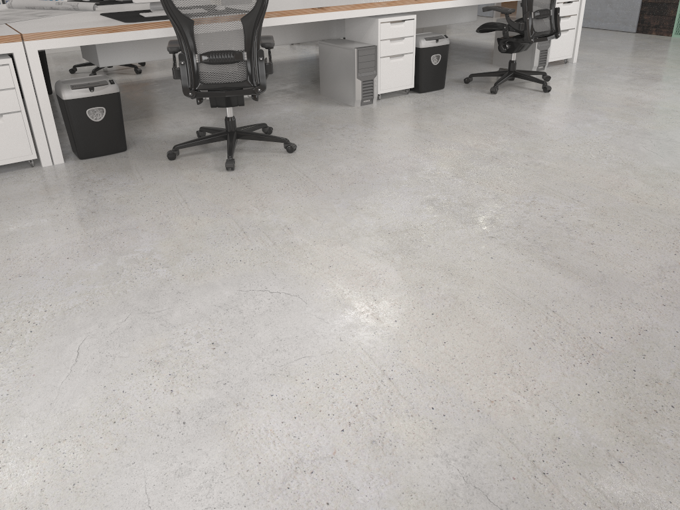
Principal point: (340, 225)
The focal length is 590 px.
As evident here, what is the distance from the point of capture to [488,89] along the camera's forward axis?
5156 mm

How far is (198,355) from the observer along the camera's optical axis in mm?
1895

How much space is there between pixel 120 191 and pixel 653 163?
3006 mm

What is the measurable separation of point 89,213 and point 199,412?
1.63 meters

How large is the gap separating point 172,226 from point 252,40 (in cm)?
123

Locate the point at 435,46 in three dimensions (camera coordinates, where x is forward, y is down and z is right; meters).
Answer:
(4.94, -1.50, 0.81)

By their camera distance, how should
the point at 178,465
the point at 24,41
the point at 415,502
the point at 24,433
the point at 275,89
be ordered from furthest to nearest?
the point at 275,89 → the point at 24,41 → the point at 24,433 → the point at 178,465 → the point at 415,502

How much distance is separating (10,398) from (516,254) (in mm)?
1899

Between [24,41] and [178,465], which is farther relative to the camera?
[24,41]

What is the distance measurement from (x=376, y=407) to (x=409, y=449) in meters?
0.17

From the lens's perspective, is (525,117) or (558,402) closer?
(558,402)

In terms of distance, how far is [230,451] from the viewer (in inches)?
60.4

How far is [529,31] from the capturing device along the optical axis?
4.76m

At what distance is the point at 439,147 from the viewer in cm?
374

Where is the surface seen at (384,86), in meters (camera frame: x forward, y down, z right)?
(4.83, -1.14, 0.36)

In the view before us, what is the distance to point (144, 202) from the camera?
3036 mm

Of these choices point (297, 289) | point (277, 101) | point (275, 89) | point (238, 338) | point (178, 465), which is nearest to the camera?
point (178, 465)

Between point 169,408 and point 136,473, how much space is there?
0.23 metres

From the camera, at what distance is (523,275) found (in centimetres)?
230

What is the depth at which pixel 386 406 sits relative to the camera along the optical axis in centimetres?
167

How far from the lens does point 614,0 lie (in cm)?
803

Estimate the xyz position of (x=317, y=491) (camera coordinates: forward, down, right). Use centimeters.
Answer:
(142, 64, -6)

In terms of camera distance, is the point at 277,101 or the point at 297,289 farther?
the point at 277,101
